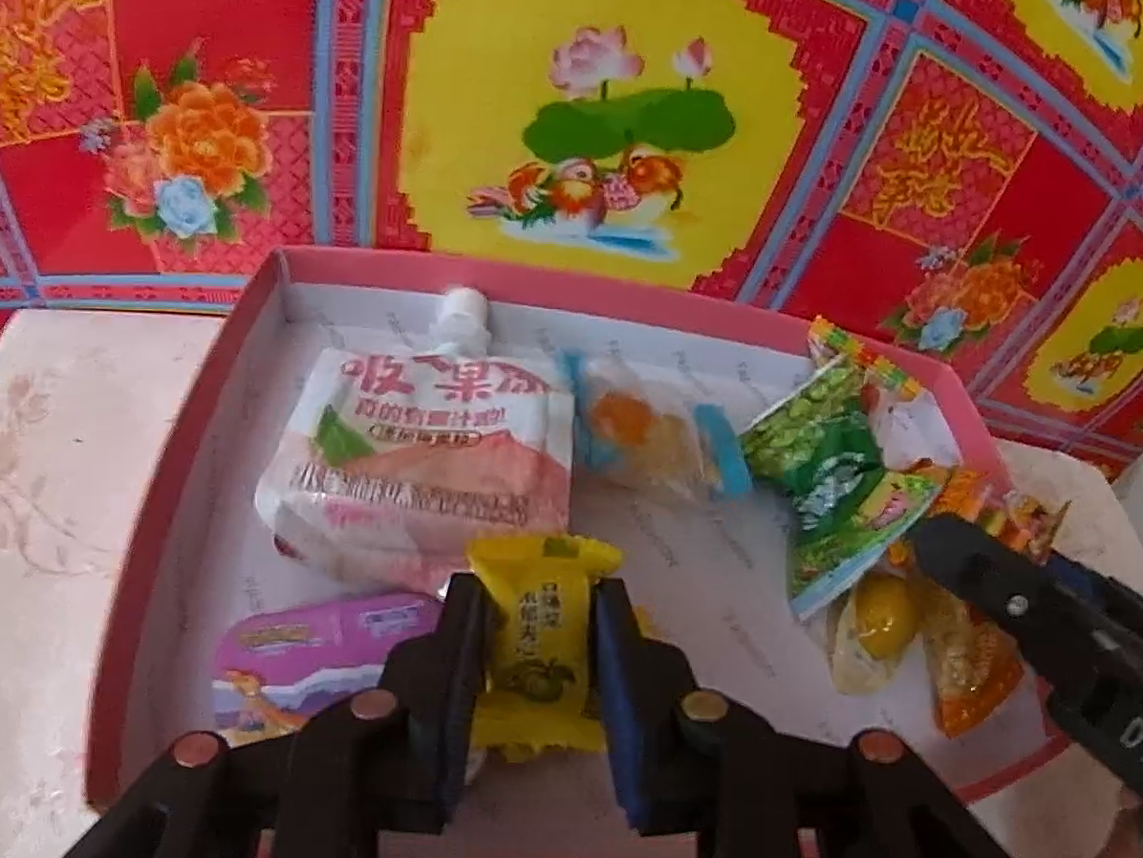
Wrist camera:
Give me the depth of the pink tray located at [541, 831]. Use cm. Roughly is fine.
11 cm.

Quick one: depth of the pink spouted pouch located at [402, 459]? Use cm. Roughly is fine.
13 cm.

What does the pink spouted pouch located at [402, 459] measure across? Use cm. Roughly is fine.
7 cm.

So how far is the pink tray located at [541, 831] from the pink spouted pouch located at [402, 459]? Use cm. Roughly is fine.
9 cm.

